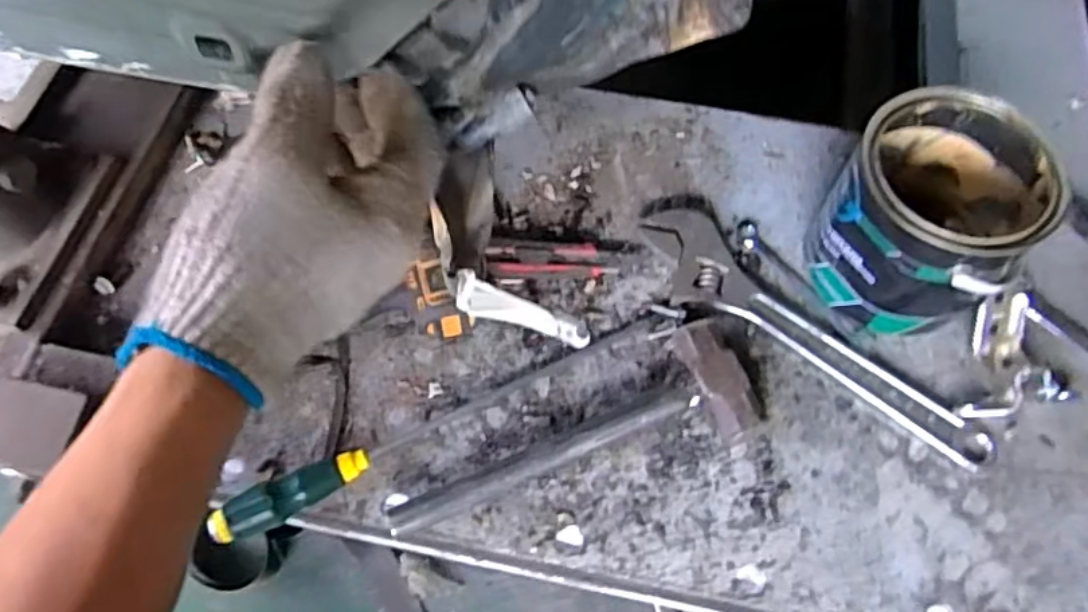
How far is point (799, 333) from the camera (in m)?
0.66
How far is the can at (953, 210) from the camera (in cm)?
65.2
